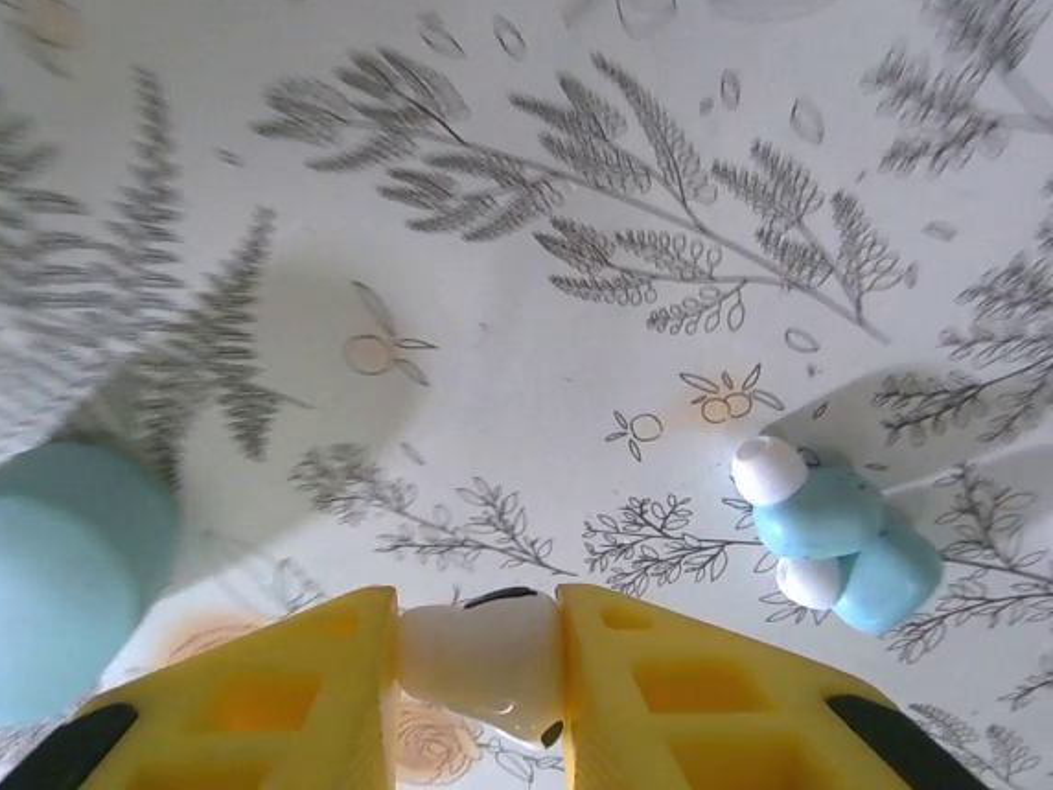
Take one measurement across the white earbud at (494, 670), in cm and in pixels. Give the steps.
Actual size: about 1.9 cm
Endpoints: (400, 670), (560, 670)
Size in the image = 560 - 400 = 160 px
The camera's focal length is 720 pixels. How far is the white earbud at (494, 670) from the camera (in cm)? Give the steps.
Distance = focal length * actual size / size in the image = 720 * 1.9 / 160 = 8.6 cm
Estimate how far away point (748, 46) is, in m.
0.11
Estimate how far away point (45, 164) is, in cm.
12.1
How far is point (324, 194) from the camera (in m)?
0.12
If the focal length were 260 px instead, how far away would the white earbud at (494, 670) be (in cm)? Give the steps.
Distance = focal length * actual size / size in the image = 260 * 1.9 / 160 = 3.1 cm
